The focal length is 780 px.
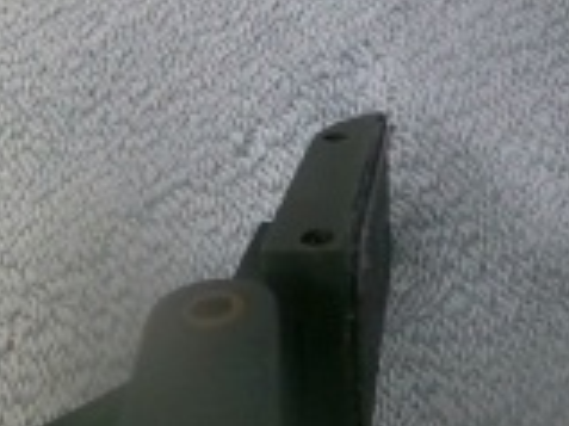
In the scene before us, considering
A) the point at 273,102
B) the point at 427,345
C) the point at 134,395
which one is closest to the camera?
the point at 134,395

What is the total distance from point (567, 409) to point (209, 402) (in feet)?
0.16

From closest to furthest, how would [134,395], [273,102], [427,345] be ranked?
1. [134,395]
2. [427,345]
3. [273,102]

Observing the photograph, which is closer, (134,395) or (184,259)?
(134,395)

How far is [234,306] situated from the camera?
7.5 centimetres

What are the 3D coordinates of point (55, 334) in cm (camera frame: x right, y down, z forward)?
(-3.3, 1.8, 13.0)

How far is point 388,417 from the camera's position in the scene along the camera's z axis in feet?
0.33

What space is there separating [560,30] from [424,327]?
62 mm

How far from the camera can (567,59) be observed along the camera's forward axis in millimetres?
126

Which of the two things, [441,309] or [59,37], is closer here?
[441,309]

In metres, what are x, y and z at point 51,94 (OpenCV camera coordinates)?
(-0.046, -0.025, 0.170)

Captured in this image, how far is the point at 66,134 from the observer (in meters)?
0.16

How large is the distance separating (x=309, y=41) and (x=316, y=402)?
0.09 meters

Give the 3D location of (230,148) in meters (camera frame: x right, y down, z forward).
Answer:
(-0.009, -0.012, 0.142)

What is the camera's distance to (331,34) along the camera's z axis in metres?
0.15

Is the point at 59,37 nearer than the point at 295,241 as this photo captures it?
No

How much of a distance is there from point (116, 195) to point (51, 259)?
0.57 inches

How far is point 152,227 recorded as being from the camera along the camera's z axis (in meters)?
0.14

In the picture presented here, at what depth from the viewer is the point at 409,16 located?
0.483 feet

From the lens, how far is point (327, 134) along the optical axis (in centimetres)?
10.4

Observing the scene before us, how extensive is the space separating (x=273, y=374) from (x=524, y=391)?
4.2cm

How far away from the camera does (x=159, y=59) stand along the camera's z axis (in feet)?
0.54

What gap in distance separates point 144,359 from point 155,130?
0.09 m
